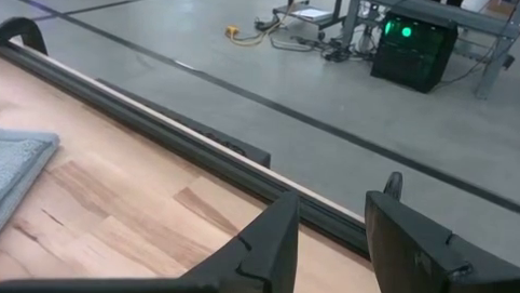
Can you tell me the distance from the gripper's fingers to the grey cloth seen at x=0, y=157? A rough figure will do. -> 36 cm
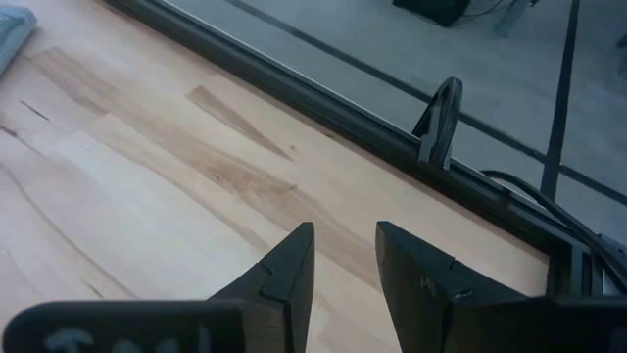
Can you tell me the distance from the gripper's fingers to the grey cloth seen at x=18, y=21? A rough figure will do. -> 32 cm
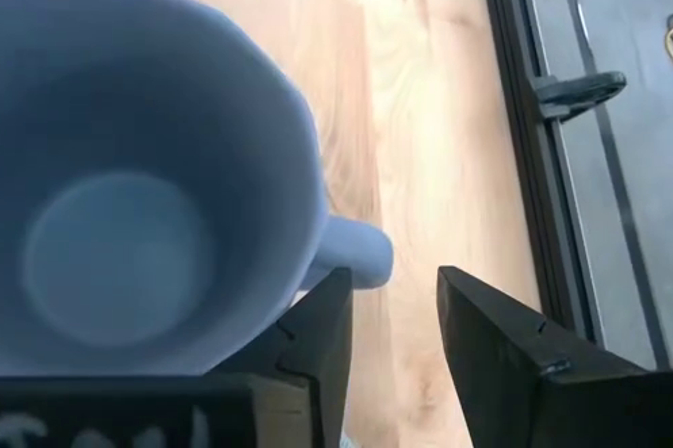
Can you tell me the distance from the gripper's fingers to the grey-blue mug? A rough figure will do. -> 11 cm
